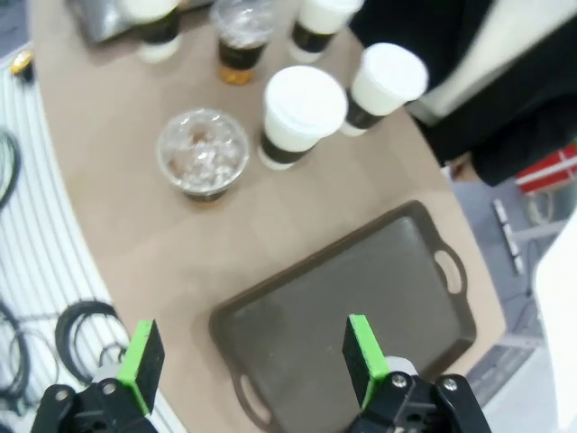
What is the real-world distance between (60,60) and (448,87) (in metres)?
0.71

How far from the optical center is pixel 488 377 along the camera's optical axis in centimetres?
163.5

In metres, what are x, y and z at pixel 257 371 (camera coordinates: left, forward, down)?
(0.045, 0.429, 0.206)

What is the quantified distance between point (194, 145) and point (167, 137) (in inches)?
1.20

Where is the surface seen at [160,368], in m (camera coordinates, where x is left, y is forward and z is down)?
(0.050, 0.111, 0.055)

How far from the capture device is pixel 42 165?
1.706 ft

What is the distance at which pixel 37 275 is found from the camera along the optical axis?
19.29 inches

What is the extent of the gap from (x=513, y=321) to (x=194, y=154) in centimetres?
224.0

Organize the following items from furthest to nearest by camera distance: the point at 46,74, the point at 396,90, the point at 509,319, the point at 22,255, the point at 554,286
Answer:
1. the point at 509,319
2. the point at 554,286
3. the point at 22,255
4. the point at 46,74
5. the point at 396,90

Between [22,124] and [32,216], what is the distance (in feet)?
0.72

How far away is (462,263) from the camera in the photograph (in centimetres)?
49.9

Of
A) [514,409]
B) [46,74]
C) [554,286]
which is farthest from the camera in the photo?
[514,409]

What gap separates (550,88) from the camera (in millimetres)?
361

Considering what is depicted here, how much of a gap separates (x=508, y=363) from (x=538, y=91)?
6.689ft

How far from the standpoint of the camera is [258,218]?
0.47 metres

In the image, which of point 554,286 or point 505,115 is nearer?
point 505,115

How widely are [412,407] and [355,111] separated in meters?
0.44

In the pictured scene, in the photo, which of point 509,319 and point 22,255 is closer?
point 22,255

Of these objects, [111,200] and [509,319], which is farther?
[509,319]

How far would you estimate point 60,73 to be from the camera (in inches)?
16.65

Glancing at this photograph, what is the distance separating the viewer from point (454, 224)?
55.0cm

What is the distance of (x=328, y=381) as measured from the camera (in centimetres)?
44.8

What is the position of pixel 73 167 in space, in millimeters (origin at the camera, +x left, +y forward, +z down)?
(323, 411, -87)
